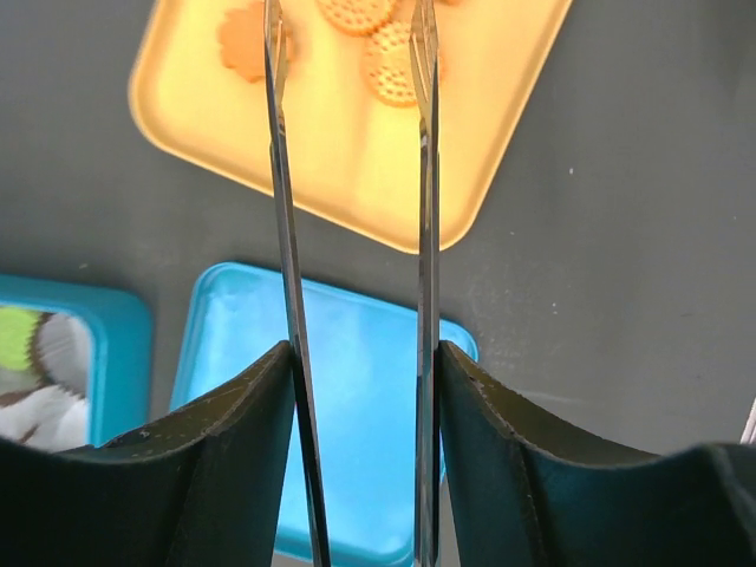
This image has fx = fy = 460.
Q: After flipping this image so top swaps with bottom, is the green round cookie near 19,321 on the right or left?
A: Left.
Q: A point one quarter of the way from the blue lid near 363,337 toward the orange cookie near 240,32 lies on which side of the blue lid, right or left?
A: Left.
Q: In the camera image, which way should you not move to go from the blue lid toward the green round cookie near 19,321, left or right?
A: Right.
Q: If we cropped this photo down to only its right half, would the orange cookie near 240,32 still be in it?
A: No.
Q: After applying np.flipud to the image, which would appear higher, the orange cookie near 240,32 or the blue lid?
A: The blue lid.
